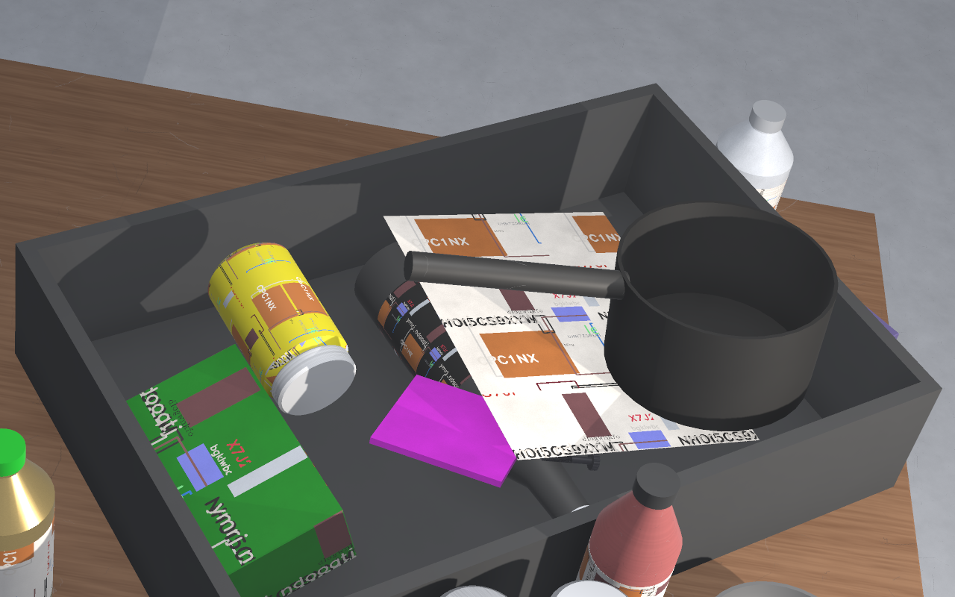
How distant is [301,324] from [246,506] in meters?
0.140

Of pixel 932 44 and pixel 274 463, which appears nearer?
pixel 274 463

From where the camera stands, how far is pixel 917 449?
2725 mm

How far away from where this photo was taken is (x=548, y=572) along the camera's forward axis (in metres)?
1.351

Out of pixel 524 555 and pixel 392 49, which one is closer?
pixel 524 555

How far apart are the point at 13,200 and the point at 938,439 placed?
5.135 feet

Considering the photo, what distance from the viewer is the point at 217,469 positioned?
136.3 centimetres

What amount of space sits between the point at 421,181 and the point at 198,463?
1.183ft

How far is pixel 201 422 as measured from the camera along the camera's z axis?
138.9 cm

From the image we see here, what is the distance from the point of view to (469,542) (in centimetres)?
144.9

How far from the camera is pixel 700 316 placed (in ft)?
5.090

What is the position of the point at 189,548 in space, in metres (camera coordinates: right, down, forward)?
(-0.190, 0.165, 1.259)

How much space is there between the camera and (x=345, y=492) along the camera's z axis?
1.464 m

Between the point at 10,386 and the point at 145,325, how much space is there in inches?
4.87

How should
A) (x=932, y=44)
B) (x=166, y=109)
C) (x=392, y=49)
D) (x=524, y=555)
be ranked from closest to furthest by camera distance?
(x=524, y=555) < (x=166, y=109) < (x=392, y=49) < (x=932, y=44)

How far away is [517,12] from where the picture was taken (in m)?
3.325

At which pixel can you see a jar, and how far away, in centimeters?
(281, 327), 139.0 centimeters

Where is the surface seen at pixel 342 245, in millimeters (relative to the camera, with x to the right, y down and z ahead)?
(-115, -45, 1614)
